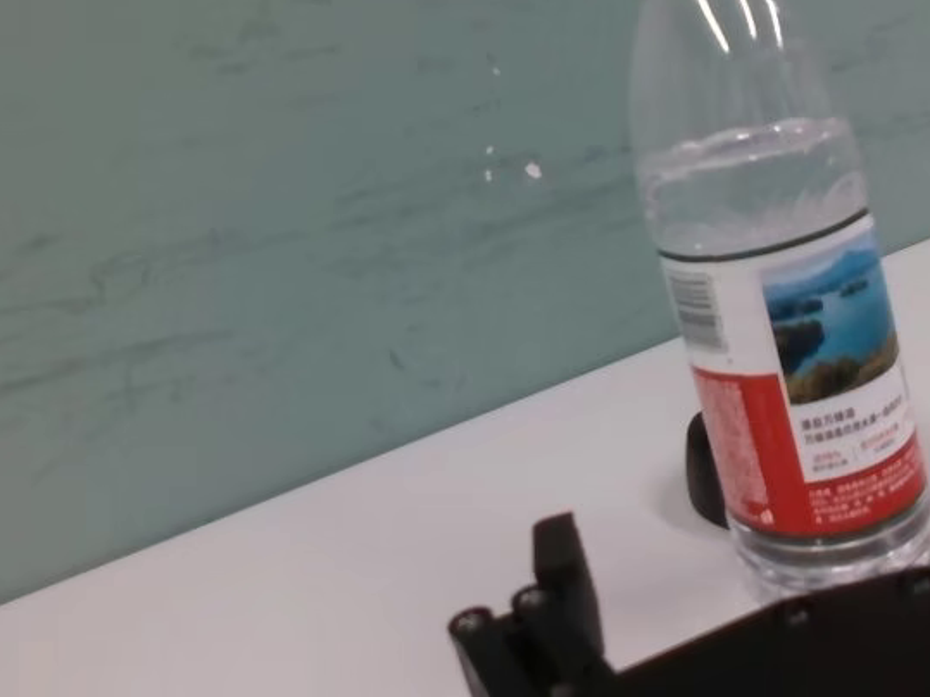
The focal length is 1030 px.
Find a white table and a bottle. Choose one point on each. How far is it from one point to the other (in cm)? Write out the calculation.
White table: pixel (375, 561), depth: about 45.0 cm
Bottle: pixel (773, 251), depth: about 28.2 cm
Offset across the image: about 18.4 cm
Depth offset = 45.0 - 28.2 = 16.8 cm
Straight-line distance = sqrt(offset across the image^2 + depth offset^2) = sqrt(18.4^2 + 16.8^2) = 24.9 cm
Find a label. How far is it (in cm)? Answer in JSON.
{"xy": [803, 395], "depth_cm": 29.2}
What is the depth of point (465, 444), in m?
0.551
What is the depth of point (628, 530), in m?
0.417
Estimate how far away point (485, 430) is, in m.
0.562
